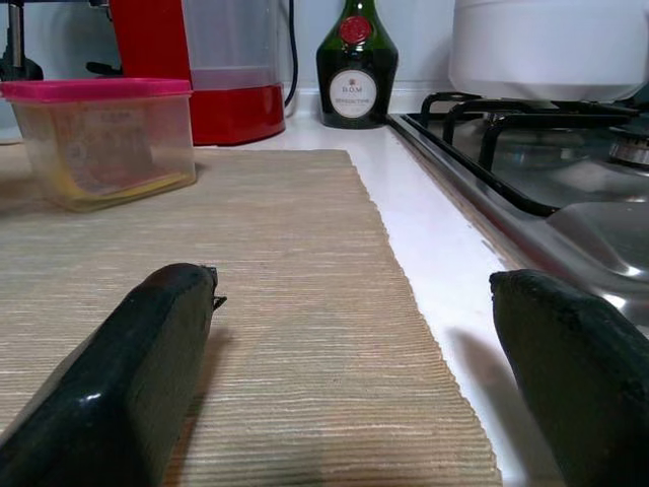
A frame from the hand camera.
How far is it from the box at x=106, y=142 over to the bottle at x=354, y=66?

About 32.5 centimetres

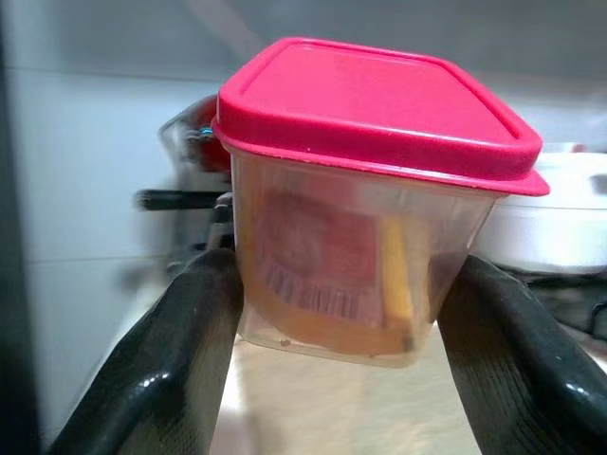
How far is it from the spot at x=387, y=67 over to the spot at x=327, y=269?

About 6.4 centimetres

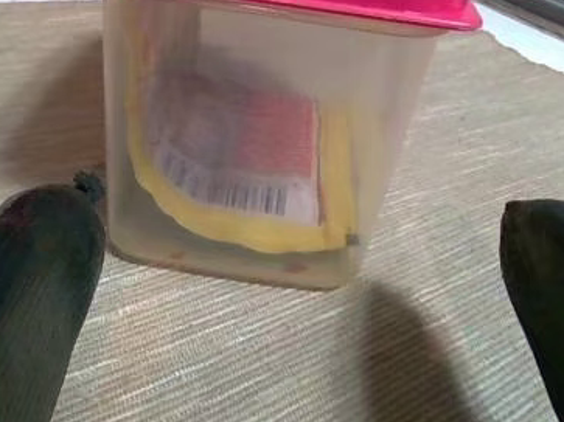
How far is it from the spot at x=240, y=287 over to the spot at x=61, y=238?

About 5.0 centimetres

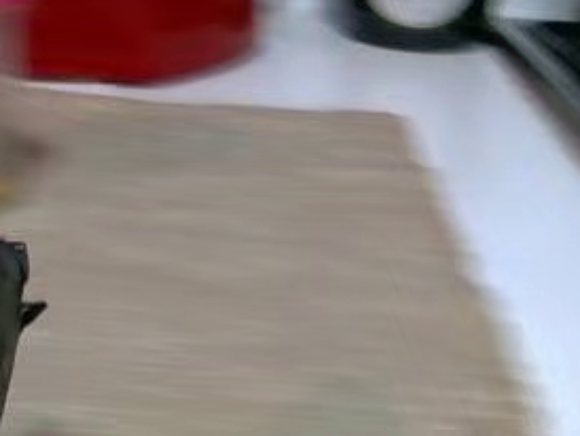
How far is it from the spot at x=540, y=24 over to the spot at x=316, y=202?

About 30.1 centimetres

